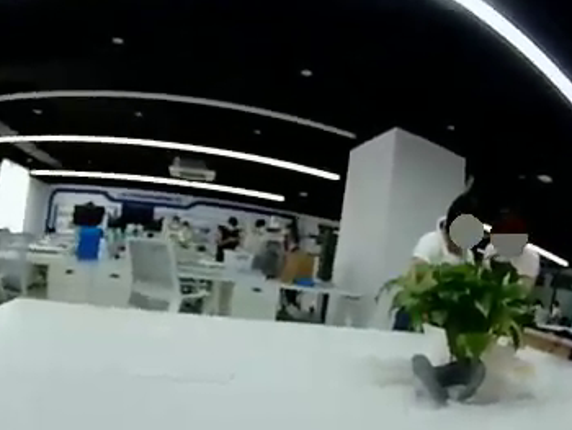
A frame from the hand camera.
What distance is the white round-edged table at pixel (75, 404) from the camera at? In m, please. roughly 0.36 meters
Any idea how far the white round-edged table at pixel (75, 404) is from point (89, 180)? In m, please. roughly 5.12 meters
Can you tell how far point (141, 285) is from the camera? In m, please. roughly 2.11 meters
